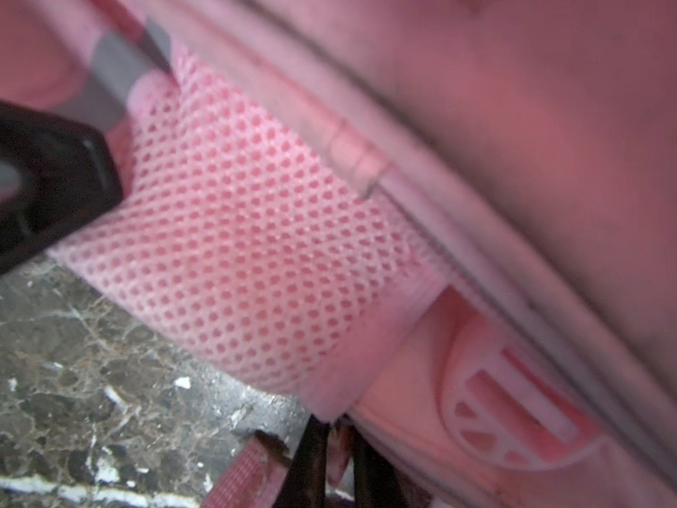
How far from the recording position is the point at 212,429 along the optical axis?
0.332ft

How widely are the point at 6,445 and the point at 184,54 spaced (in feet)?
0.523

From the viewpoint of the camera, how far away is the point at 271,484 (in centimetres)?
9.7

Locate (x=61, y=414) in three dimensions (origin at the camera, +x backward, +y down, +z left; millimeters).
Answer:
(-108, 58, 108)

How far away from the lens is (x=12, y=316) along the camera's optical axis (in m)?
0.106

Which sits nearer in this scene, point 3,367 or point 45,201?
point 45,201

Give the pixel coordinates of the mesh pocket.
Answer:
(251, 246)

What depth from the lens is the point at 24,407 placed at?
10.9cm

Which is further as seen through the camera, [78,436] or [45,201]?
[78,436]

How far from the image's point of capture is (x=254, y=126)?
61mm

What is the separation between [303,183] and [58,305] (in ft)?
0.354

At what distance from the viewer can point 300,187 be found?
6.2 centimetres

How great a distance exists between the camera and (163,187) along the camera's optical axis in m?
0.062

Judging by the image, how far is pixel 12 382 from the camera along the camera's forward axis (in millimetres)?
109

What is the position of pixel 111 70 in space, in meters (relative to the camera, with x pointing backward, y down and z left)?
(-0.062, -0.037, 0.048)
